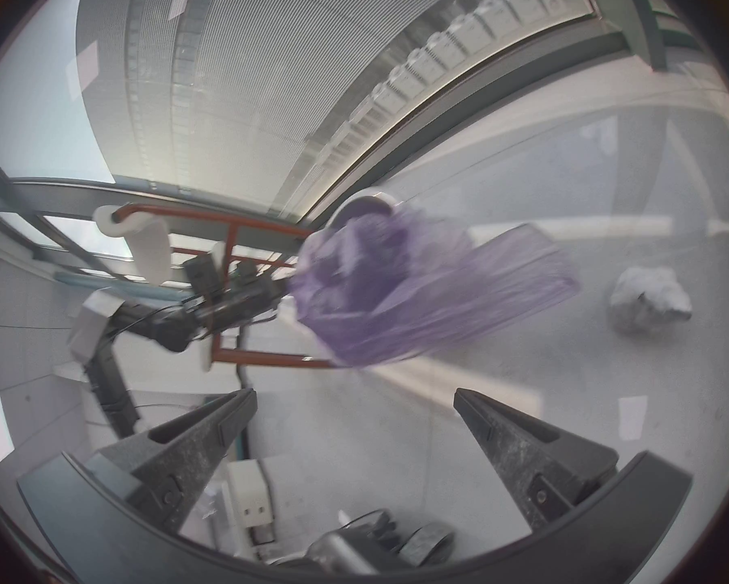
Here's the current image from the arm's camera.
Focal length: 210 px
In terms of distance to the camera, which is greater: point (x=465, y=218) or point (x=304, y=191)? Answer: point (x=304, y=191)
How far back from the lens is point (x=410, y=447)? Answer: 415 millimeters
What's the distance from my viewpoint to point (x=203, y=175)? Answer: 634 millimeters
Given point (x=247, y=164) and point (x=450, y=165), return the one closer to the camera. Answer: point (x=450, y=165)
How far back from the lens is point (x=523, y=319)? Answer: 288 millimeters
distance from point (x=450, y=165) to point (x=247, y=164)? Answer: 677 millimeters
